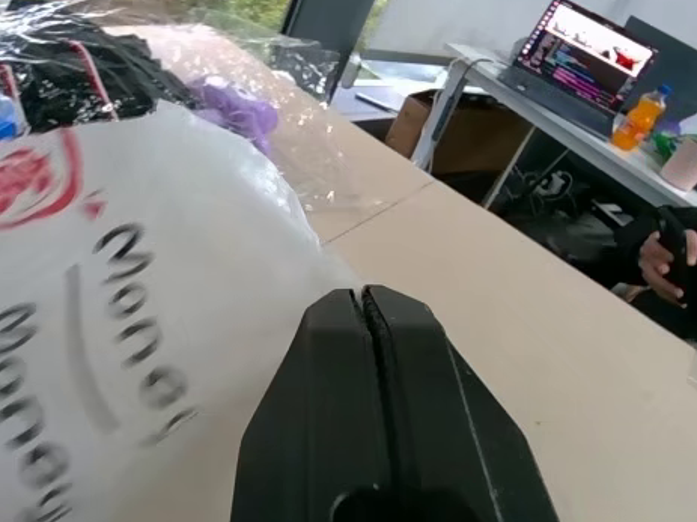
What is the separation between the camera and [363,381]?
71 mm

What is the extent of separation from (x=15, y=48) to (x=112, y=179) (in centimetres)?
34.2

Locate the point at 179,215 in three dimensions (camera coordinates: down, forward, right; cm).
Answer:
(-1.0, 12.5, -3.6)

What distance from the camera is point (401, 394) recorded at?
6.9 centimetres

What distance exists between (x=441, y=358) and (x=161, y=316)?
62mm

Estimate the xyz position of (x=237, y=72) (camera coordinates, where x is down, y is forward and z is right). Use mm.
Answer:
(-178, 555, -105)

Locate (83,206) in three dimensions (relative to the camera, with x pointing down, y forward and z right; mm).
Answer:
(-12, 130, -60)

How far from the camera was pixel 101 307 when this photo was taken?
0.381 feet

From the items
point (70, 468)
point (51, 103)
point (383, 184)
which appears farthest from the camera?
point (383, 184)

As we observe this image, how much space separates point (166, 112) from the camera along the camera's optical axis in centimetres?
14.0

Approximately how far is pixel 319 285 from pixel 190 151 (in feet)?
0.15

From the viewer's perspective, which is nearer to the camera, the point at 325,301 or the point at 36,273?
the point at 325,301

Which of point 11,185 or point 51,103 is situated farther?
point 51,103

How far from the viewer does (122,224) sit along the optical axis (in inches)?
4.98

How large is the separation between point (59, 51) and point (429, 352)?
407mm

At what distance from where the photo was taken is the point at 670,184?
52.19 inches

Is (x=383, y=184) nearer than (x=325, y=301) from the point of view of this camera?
No

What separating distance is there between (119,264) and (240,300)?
0.03 m

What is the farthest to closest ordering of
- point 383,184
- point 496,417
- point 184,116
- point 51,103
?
1. point 383,184
2. point 51,103
3. point 184,116
4. point 496,417

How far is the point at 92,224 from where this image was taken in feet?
0.42

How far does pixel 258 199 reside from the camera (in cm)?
12.5

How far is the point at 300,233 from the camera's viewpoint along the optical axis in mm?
121
